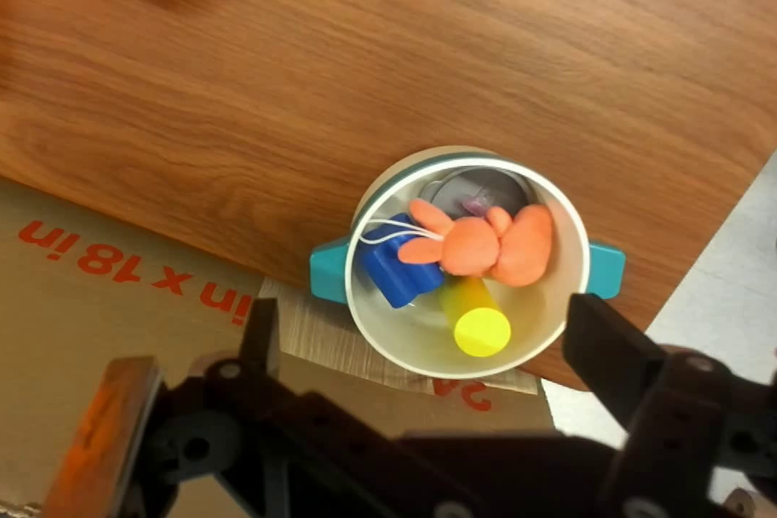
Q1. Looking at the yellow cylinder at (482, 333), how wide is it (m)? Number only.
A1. 0.028

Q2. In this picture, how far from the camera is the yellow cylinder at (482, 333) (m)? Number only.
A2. 0.278

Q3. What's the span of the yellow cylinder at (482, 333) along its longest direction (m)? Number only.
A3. 0.047

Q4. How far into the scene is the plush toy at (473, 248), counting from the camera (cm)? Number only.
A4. 28.8

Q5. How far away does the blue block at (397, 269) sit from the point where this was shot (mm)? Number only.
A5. 298

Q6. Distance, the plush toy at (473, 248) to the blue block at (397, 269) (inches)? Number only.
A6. 1.7

